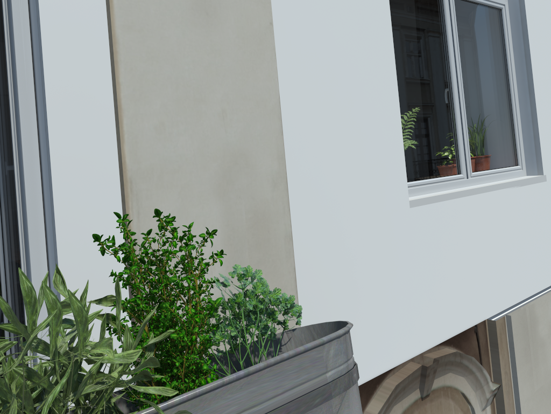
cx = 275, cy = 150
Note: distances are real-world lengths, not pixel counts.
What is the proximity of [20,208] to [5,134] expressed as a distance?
456 centimetres

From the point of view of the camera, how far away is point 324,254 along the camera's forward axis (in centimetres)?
205

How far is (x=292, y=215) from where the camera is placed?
1.96 meters

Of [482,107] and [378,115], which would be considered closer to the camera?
[378,115]

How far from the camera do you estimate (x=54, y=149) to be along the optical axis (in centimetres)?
142

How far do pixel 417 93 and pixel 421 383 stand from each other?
60.9 inches

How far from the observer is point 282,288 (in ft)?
5.86

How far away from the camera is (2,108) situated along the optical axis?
5.49 meters

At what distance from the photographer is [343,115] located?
219cm

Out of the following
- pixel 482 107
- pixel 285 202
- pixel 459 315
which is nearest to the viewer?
pixel 285 202

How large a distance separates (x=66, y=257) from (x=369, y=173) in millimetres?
1390

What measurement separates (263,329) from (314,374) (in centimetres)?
12

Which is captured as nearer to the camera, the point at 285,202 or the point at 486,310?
the point at 285,202

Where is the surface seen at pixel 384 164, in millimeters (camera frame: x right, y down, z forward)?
(539, 68, 2342)

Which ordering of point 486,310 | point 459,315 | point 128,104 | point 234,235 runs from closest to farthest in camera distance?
point 128,104, point 234,235, point 459,315, point 486,310

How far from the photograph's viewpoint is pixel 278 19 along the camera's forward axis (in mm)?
2003

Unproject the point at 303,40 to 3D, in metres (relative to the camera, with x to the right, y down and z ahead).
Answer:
(0.12, -0.48, 2.08)

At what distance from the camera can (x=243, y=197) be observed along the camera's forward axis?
1.71 m

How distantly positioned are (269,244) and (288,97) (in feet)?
2.04

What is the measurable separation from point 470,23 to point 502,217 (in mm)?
1305

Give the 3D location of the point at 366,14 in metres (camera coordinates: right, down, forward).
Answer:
(0.45, -0.67, 2.35)

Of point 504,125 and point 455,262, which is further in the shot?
point 504,125

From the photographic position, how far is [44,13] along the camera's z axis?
1.44m
